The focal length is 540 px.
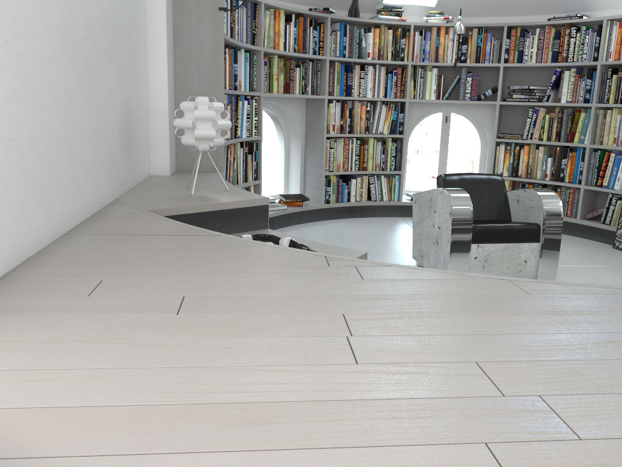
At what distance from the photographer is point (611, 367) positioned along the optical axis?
3.57 ft

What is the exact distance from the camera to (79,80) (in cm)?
217

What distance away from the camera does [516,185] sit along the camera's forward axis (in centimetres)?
592

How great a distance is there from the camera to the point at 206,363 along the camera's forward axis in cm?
105

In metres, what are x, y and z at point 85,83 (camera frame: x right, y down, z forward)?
(-0.94, -0.56, 2.24)

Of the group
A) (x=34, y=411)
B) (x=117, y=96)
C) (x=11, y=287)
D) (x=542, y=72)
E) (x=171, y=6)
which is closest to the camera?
(x=34, y=411)

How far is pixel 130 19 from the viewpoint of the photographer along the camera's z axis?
3024 millimetres

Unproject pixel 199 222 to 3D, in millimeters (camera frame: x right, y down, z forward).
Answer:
(-554, 27, 2677)

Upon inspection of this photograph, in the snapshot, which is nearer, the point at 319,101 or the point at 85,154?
the point at 85,154

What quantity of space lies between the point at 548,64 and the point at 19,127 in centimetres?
501

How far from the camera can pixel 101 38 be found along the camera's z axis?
8.10 ft

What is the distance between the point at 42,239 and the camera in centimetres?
181

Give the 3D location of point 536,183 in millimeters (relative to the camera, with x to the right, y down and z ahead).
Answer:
(2368, -350, 5651)

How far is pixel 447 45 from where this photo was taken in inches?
222

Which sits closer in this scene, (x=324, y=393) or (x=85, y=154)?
(x=324, y=393)

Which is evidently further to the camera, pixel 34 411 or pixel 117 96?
pixel 117 96

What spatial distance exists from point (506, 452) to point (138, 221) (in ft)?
5.88

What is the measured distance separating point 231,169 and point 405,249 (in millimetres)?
1623

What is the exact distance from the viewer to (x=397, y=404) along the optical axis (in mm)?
930

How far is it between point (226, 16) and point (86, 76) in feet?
6.44

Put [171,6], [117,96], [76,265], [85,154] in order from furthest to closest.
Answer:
[171,6] > [117,96] > [85,154] > [76,265]

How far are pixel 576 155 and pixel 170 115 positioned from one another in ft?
12.7

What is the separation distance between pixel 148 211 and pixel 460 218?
2.04m
